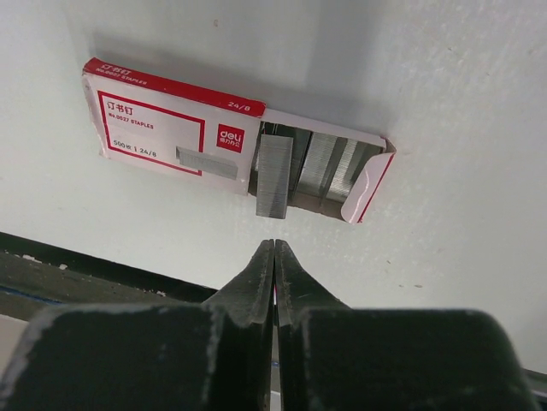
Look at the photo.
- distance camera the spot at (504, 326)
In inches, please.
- 7.3 inches
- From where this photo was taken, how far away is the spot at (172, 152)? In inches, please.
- 5.5 inches
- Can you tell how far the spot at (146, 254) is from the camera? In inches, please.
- 8.2 inches
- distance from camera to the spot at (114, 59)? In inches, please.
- 4.9 inches
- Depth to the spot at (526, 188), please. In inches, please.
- 5.0 inches
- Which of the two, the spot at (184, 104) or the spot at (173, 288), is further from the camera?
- The spot at (173, 288)
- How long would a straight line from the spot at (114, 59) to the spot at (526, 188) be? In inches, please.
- 6.5 inches
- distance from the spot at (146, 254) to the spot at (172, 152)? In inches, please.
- 3.8 inches
